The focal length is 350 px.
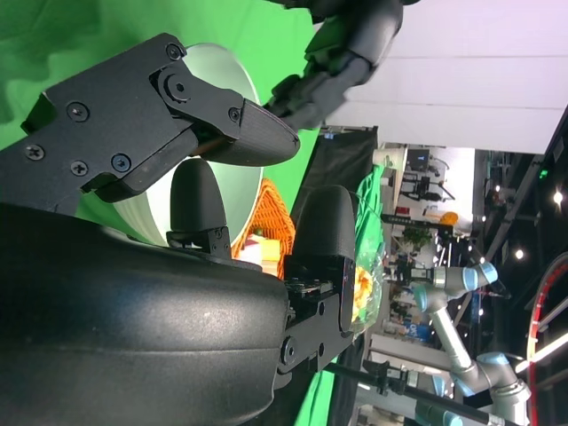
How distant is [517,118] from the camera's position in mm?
2104

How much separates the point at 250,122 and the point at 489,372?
1.644 meters

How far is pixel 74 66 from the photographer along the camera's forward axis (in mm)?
278

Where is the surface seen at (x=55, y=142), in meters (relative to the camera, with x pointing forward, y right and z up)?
(0.061, -0.042, 0.012)

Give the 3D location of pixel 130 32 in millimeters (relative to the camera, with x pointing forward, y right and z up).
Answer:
(326, -150, 172)

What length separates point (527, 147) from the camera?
226.2cm

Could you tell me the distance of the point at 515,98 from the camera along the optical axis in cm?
199.6

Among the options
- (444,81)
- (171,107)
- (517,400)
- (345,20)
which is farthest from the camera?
(444,81)

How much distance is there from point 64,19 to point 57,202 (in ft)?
0.942

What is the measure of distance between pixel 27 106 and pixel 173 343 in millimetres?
278

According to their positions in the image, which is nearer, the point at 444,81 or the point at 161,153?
the point at 161,153

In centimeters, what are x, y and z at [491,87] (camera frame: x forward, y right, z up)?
(198.6, 118.5, 72.8)

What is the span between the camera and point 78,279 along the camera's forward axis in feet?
0.153

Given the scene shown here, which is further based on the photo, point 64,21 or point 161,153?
point 64,21

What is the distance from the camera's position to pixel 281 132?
0.111 m

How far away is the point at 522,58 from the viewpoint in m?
1.791

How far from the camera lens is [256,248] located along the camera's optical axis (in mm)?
551

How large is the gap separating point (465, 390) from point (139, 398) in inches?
67.83

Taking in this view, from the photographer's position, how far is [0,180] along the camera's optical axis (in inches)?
2.16

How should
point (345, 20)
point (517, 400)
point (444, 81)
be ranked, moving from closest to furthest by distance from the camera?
1. point (345, 20)
2. point (517, 400)
3. point (444, 81)

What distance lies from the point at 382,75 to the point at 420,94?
0.883 ft

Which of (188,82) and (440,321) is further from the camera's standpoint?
(440,321)

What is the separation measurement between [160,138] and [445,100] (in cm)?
241.8
